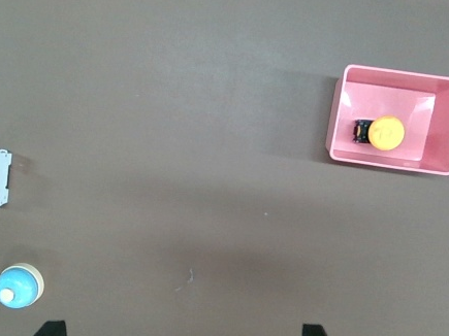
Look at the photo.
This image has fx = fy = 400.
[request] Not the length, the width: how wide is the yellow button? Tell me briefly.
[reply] In reality, the yellow button is 4.0 cm wide.
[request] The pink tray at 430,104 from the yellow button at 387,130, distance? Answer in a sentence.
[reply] The vector from the pink tray at 430,104 to the yellow button at 387,130 has a length of 11.8 cm.
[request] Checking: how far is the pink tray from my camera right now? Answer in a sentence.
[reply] The range from the camera to the pink tray is 51.1 cm.
